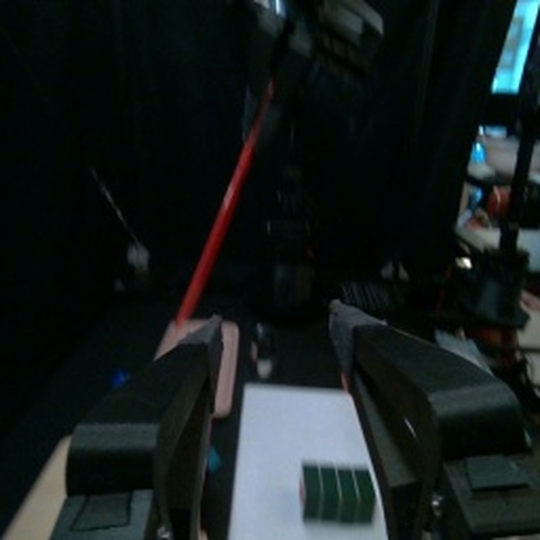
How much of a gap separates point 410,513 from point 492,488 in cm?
3.8

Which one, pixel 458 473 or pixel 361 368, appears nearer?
pixel 458 473

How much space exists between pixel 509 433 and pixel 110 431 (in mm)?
89

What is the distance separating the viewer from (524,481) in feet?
0.221

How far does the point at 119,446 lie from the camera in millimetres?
70

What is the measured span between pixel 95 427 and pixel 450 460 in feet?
0.263

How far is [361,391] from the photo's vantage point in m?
0.121

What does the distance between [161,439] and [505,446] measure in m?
0.078

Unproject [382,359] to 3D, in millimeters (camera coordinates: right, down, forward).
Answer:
(34, 19, 99)

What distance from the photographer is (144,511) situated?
6.9 centimetres

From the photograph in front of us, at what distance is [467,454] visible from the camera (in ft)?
0.233

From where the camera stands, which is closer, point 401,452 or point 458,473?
point 458,473

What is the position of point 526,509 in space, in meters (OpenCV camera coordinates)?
(0.050, 0.035, 0.064)

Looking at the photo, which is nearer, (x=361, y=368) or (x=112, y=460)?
(x=112, y=460)

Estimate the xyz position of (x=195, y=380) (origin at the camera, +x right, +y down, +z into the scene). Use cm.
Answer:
(-2.4, 2.5, 10.4)

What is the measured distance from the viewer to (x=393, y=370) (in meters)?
0.093

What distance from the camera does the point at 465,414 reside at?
7.1 centimetres

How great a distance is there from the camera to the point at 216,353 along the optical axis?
0.137 m

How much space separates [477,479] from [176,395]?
0.072m

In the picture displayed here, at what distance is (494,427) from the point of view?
71mm

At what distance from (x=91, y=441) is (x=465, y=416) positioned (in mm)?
82
